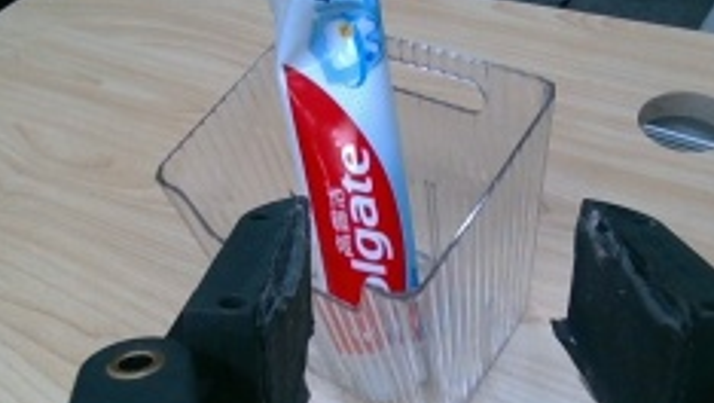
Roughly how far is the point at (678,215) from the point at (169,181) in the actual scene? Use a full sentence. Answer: The direct distance between the point at (678,215) and the point at (169,181) works out to 23.1 cm.
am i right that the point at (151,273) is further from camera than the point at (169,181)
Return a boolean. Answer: True
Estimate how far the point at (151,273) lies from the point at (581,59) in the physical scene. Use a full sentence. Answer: distance from the point at (581,59) to the point at (151,273) is roughly 27.8 cm
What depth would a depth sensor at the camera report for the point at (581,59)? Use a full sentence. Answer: Relative to the camera, the point at (581,59) sits at a depth of 40.2 cm.
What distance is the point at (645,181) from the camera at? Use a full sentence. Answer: The point at (645,181) appears at a camera distance of 32.6 cm.
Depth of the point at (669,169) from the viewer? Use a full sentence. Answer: The point at (669,169) has a depth from the camera of 32.9 cm.
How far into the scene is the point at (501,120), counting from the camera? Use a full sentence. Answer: The picture puts the point at (501,120) at a depth of 23.4 cm.
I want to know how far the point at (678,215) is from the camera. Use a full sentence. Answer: The point at (678,215) lies at roughly 30.8 cm from the camera.
